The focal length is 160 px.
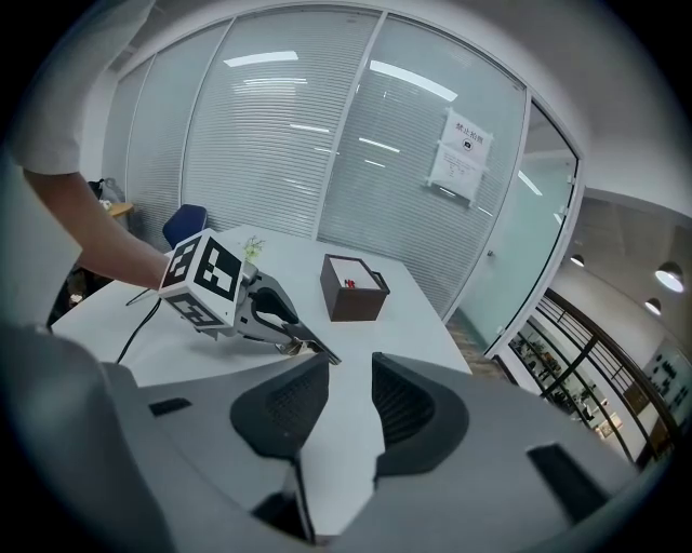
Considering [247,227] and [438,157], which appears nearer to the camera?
[438,157]

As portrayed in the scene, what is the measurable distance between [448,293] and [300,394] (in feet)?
4.096

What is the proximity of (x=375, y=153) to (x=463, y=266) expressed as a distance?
89.2cm

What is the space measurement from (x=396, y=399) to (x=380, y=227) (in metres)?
0.910

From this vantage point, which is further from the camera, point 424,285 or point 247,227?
point 424,285

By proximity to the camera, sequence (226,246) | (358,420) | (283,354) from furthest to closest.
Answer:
(283,354) → (358,420) → (226,246)

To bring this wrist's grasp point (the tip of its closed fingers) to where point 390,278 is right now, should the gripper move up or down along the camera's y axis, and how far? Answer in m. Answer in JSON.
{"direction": "up", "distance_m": 0.041}

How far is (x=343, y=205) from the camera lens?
0.857 m

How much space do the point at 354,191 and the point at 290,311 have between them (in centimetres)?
76.9

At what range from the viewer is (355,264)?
535 millimetres

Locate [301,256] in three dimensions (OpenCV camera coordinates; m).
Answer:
(-0.208, -0.081, 0.680)

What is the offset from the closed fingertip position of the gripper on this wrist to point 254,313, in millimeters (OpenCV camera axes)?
(-124, 0, 97)

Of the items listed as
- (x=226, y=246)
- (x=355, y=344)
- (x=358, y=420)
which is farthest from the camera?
(x=355, y=344)

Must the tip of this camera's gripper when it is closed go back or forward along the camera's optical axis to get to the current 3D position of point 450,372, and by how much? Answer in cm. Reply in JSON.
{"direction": "back", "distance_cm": 4.2}

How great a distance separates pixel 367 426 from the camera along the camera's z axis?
0.195 metres

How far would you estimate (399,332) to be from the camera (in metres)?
0.410

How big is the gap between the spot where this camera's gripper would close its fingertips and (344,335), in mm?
265

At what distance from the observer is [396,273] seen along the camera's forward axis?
77.9 cm

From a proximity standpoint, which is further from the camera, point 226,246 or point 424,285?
point 424,285

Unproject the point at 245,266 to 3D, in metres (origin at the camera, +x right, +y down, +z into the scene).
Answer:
(-0.129, -0.012, 0.184)

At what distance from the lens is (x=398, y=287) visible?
64.4cm

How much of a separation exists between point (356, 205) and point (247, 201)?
651 mm

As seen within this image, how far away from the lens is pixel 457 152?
2.224ft

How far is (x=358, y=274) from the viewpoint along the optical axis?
0.526 metres

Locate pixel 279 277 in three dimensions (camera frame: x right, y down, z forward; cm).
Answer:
(-22.4, 0.5, 49.6)

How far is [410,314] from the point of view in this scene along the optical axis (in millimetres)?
495

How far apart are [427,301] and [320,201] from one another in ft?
2.372
